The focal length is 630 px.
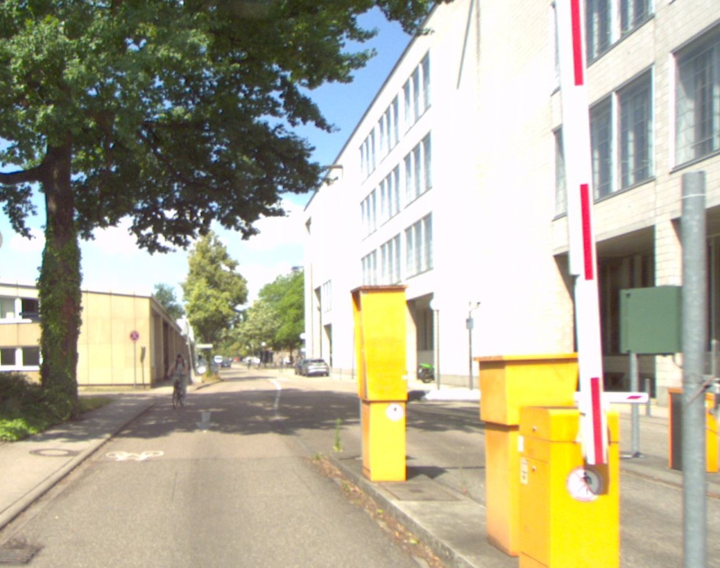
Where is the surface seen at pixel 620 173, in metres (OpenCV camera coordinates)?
(6.64, -2.90, 21.40)

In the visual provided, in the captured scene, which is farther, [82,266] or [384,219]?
[384,219]

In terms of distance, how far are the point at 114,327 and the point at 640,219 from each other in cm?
2200

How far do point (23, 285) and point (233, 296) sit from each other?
18.0 m

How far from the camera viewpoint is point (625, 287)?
85.8ft

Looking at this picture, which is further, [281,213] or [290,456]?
[281,213]

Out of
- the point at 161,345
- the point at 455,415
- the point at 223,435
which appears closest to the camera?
the point at 223,435

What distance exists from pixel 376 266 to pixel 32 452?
130 ft

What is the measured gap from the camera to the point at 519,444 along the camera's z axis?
4055mm

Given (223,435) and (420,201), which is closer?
(223,435)

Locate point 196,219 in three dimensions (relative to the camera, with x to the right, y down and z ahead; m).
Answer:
(-5.26, -2.12, 19.84)

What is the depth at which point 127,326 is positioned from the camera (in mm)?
30465

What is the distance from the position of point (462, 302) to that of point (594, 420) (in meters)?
28.4

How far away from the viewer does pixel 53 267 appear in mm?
13223

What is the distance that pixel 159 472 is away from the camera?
8404 mm

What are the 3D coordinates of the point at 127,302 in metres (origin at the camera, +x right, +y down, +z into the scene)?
(-11.89, 0.75, 30.62)

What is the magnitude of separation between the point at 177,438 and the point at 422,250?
28.0 m

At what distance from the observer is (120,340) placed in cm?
3030

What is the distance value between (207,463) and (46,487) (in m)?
2.37

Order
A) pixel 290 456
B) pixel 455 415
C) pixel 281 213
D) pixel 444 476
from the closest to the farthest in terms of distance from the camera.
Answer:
pixel 444 476, pixel 290 456, pixel 455 415, pixel 281 213

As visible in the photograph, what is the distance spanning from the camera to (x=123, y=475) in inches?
320

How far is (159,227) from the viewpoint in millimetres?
18694

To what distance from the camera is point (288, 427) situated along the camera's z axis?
42.0 feet
